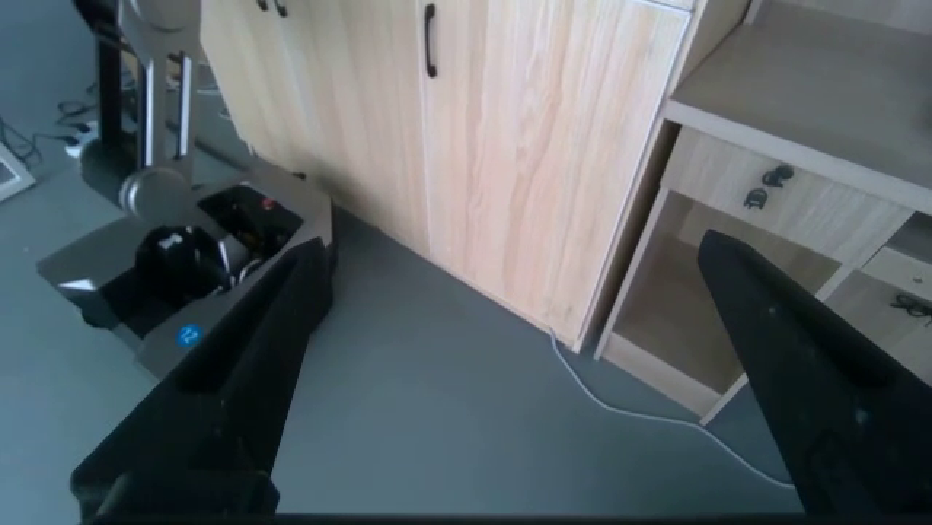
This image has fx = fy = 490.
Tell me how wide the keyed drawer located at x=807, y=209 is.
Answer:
About 9.0 cm across.
